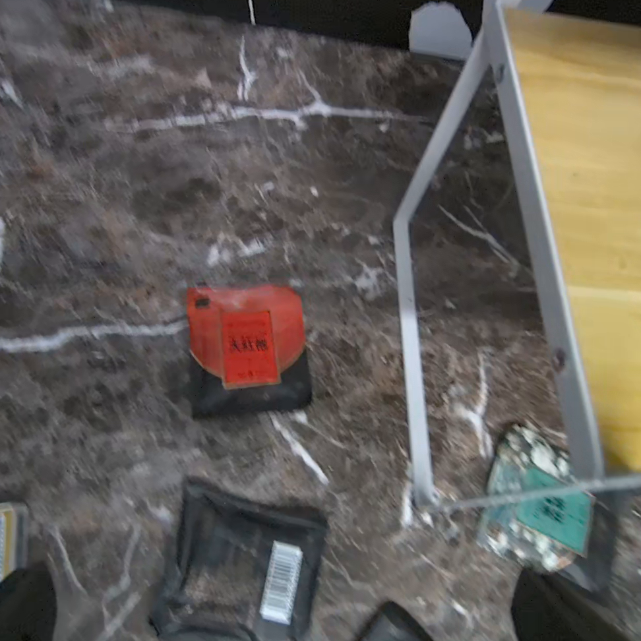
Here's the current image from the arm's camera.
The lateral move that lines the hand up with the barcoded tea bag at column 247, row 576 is 3 centimetres left.
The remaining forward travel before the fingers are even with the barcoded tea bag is 11 centimetres.
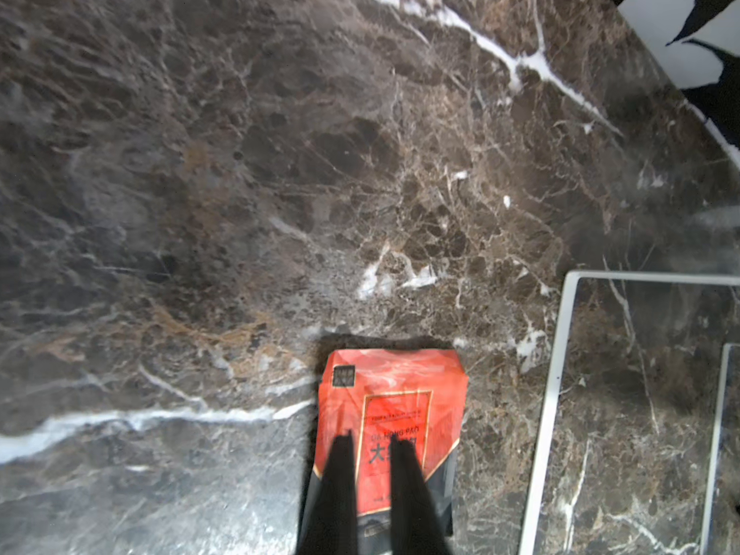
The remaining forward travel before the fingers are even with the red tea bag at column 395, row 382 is 5 centimetres.
